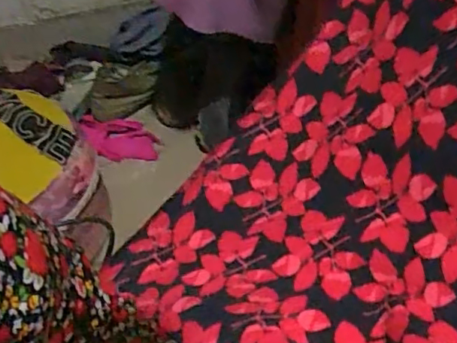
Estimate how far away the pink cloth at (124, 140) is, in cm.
100.1
